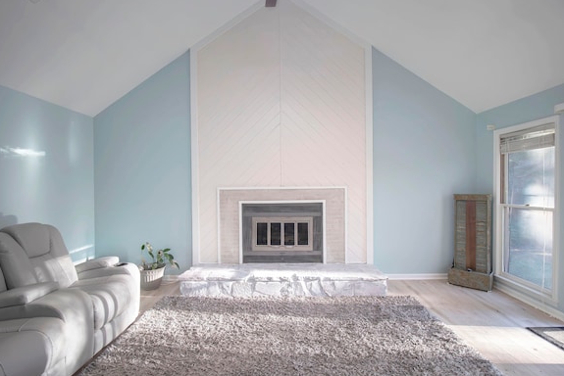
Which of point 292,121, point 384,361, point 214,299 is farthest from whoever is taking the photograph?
point 292,121

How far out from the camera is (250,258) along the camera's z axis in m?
4.61

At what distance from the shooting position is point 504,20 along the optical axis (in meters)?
3.04

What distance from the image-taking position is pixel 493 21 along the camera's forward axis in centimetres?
311

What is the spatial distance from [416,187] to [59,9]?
170 inches

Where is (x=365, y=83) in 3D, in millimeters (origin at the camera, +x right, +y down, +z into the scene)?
(1111, -1393, 4608)

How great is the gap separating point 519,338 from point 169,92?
4690mm

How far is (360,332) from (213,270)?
78.5 inches

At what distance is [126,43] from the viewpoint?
3770 millimetres

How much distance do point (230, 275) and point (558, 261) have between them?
3.37 m

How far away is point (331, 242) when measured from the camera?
4.59m

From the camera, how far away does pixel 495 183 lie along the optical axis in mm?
4262

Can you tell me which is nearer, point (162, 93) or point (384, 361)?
point (384, 361)

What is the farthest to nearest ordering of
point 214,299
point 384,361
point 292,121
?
point 292,121 > point 214,299 > point 384,361

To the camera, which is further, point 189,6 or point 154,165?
point 154,165

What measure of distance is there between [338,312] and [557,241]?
2.22 m

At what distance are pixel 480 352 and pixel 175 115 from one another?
13.9 feet

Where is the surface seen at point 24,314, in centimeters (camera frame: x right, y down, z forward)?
(-169, 83, 224)

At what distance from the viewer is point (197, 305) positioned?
3.65 metres

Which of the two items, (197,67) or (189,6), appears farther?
(197,67)

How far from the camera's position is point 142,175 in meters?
4.65

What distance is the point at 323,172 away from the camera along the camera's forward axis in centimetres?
462

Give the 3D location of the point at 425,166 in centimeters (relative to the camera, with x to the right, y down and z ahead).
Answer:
(191, -28, 461)
